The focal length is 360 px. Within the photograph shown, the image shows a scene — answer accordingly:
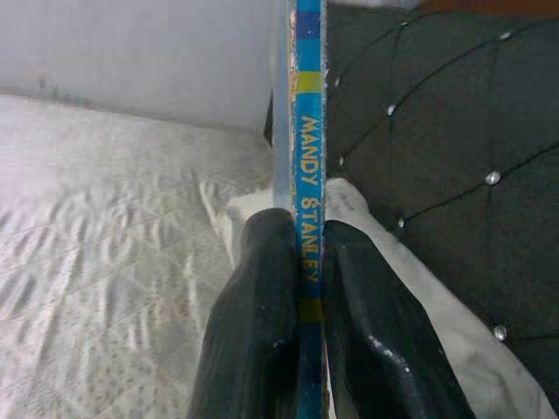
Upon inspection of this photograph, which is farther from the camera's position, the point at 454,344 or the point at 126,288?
the point at 126,288

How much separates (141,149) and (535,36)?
3.279 ft

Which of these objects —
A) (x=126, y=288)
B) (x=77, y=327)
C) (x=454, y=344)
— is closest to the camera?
(x=454, y=344)

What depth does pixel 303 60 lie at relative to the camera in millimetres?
84

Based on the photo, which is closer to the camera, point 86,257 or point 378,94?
point 86,257

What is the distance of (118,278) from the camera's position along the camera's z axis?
625mm

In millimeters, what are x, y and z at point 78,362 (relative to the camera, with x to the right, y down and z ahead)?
(-273, 202, 474)

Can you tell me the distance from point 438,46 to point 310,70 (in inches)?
28.12

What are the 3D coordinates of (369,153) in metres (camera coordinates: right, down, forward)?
(0.196, -0.131, 0.820)

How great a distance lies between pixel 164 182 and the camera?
962 millimetres

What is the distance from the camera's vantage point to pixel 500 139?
1.734 ft

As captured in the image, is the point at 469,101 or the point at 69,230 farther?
the point at 69,230

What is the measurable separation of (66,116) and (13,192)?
0.533 metres

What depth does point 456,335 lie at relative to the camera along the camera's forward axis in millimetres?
446

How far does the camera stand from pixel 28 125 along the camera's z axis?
3.489 feet

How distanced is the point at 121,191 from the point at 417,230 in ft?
2.236

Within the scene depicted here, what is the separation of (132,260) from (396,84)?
2.103ft

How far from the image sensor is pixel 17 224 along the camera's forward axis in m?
0.676

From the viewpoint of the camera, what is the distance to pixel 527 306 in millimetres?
471

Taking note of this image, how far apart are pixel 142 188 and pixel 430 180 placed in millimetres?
677

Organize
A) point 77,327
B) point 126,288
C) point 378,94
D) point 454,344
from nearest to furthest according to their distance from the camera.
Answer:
point 454,344, point 77,327, point 126,288, point 378,94

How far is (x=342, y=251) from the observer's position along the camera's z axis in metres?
0.078

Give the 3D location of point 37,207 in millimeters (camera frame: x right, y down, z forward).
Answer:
(-509, -6, 739)
